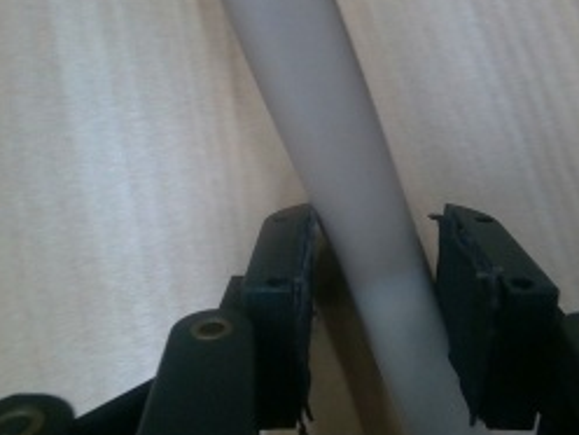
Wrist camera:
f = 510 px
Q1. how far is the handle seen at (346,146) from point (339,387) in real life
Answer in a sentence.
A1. The handle seen at (346,146) lies at a distance from point (339,387) of about 5.3 centimeters.

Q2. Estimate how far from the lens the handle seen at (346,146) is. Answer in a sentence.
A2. The image puts the handle seen at (346,146) at a depth of 8.4 centimeters.

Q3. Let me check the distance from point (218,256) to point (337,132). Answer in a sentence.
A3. The segment joining point (218,256) and point (337,132) has a length of 4.4 centimeters.

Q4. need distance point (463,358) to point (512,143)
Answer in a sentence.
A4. The estimated distance from point (512,143) to point (463,358) is 5.9 centimeters.

